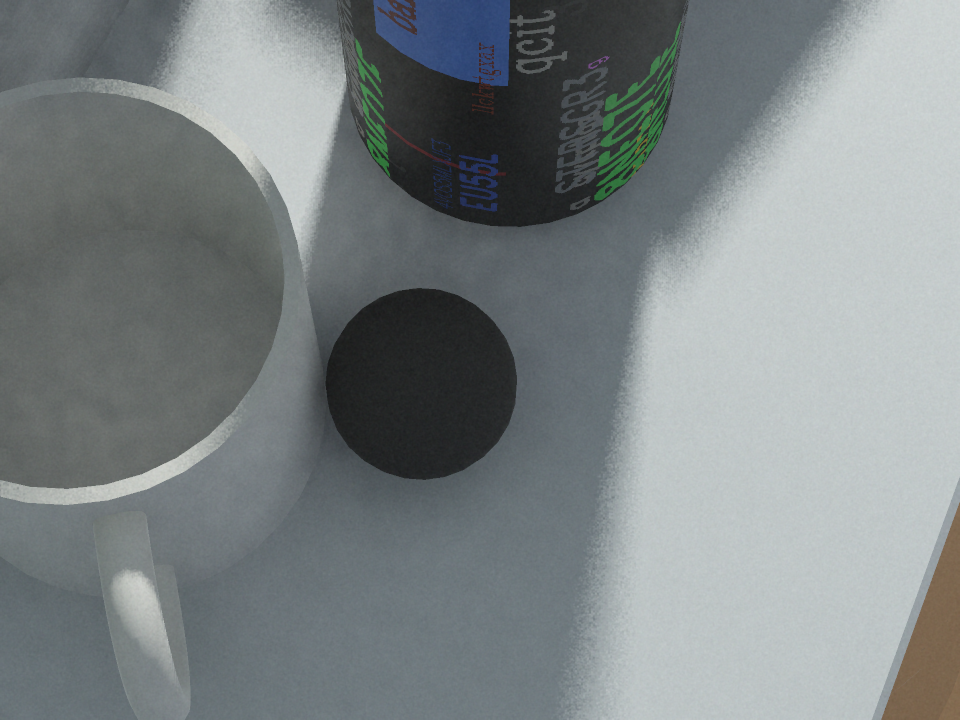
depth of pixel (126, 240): 51.9 centimetres.
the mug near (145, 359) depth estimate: 51.0 centimetres.
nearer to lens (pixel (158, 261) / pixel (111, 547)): Pixel (111, 547).
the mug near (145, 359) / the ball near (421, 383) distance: 7.2 centimetres.
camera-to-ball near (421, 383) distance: 47.2 centimetres.
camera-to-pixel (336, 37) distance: 53.9 centimetres.
